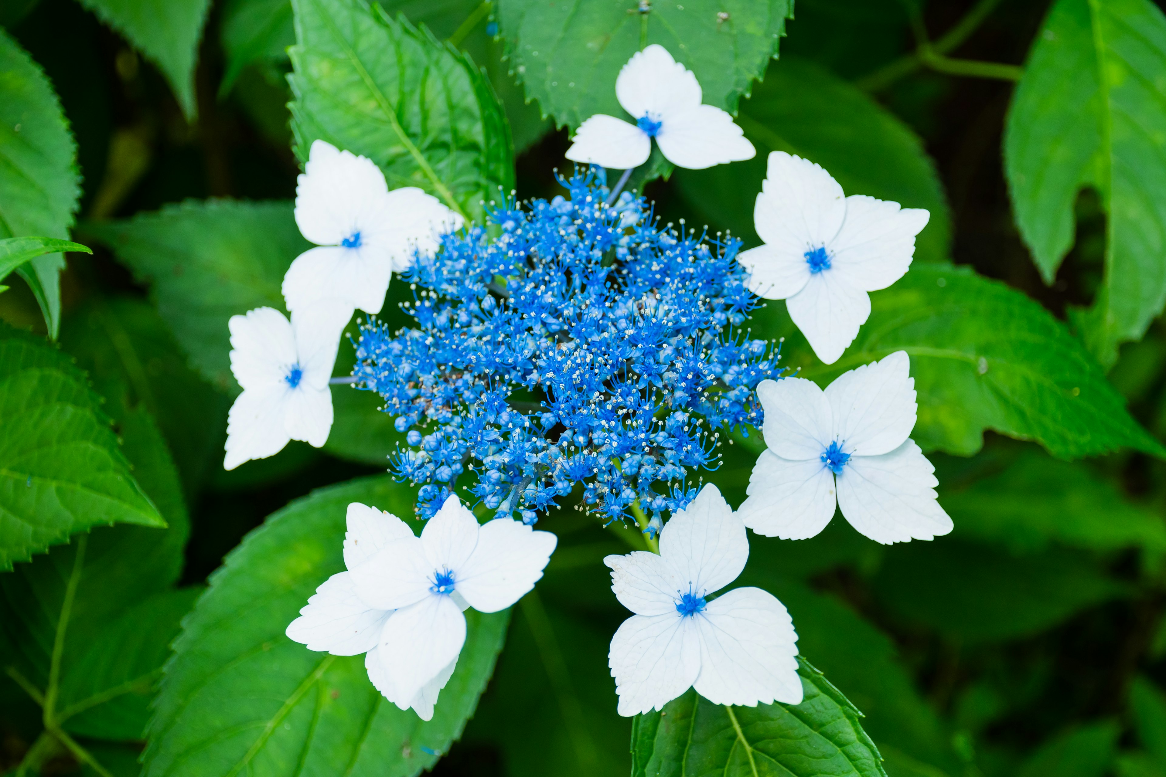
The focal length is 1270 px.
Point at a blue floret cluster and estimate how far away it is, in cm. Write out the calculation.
Location: (570, 360)
Opposite edges: (357, 385), (770, 343)
Size in the image = sqrt((770 - 357)**2 + (385 - 343)**2) = 415 px
Real size ~ 6.6 cm
Depth = focal length * real size / size in the image = 1270 * 6.6 / 415 = 20.2 cm
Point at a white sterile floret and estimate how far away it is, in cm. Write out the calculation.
Location: (417, 594)
Opposite edges: (310, 648), (548, 531)
Size in the image = sqrt((548 - 310)**2 + (648 - 531)**2) = 265 px
Real size ~ 3.8 cm
Depth = focal length * real size / size in the image = 1270 * 3.8 / 265 = 18.2 cm
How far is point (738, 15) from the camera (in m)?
0.220
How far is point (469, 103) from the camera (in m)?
0.235
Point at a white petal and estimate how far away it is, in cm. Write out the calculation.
Location: (748, 650)
Opposite edges: (732, 591), (760, 703)
Size in the image = sqrt((760 - 732)**2 + (703 - 591)**2) = 115 px
Real size ~ 1.7 cm
Depth = focal length * real size / size in the image = 1270 * 1.7 / 115 = 18.8 cm
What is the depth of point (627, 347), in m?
0.197
